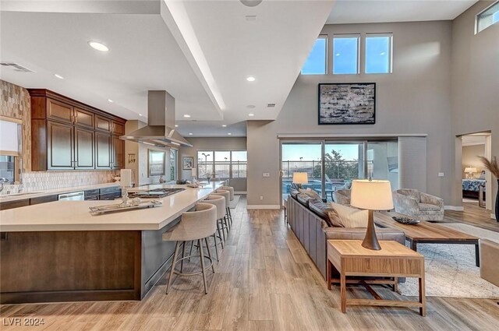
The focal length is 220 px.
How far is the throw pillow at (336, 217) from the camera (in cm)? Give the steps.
Edges: (329, 208), (338, 227)
Physical size: about 23.7 cm
Size in the image = sqrt((338 - 329)^2 + (227 - 208)^2) = 21 px
Distance from the camera = focal length * physical size / size in the image = 220 * 23.7 / 21 = 248.3 cm
